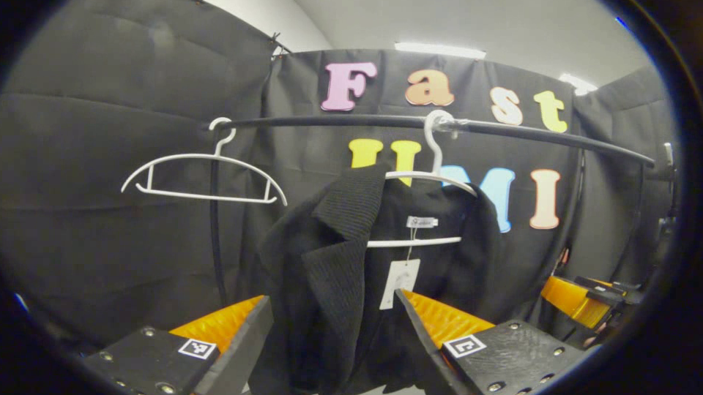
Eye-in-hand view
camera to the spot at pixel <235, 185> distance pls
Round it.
109 cm

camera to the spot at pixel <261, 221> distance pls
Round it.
112 cm

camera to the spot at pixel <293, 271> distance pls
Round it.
22 cm

